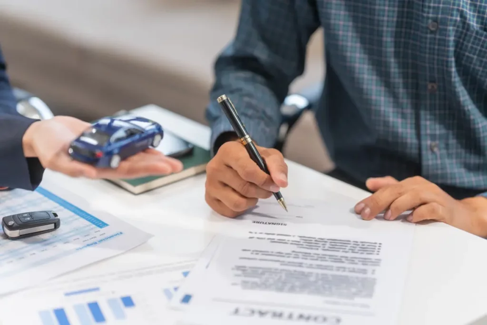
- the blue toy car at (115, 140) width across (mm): 46
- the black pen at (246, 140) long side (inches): 5.8
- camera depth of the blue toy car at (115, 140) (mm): 861
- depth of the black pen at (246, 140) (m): 1.003
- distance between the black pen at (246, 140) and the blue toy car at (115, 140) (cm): 18.9
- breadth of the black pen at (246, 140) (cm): 1.1
